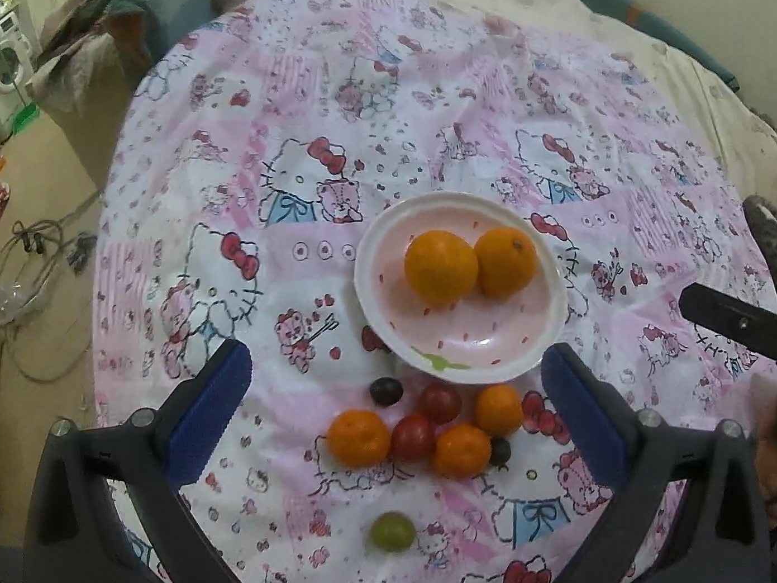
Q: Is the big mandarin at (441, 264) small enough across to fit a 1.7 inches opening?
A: Nope.
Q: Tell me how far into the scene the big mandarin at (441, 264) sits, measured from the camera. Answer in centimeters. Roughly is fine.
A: The depth is 27 centimeters.
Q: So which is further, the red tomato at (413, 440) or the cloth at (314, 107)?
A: The cloth is the farther one.
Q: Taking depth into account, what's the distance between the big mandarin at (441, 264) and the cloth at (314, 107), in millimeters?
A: 300 millimeters or so.
